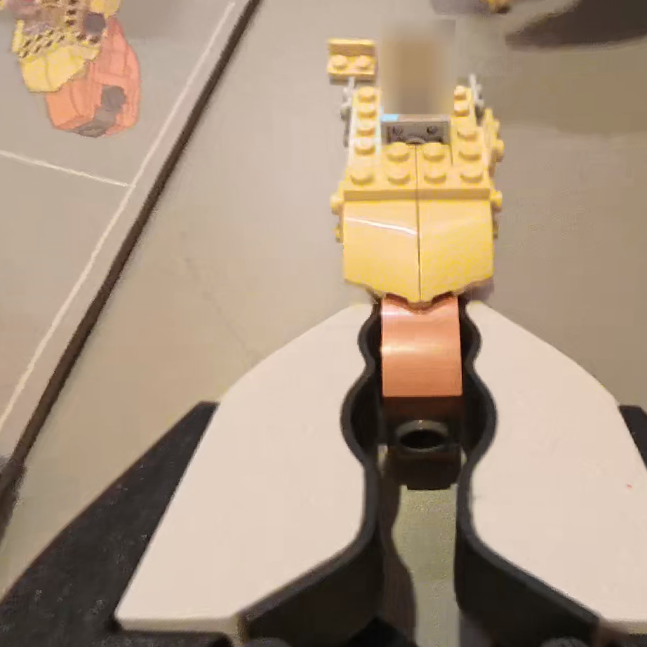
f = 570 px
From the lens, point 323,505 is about 75 millimeters away.
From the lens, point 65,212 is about 193 millimeters away.
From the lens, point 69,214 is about 192 millimeters away.
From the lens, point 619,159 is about 176 millimeters away.
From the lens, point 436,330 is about 113 millimeters away.
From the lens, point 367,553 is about 70 millimeters away.
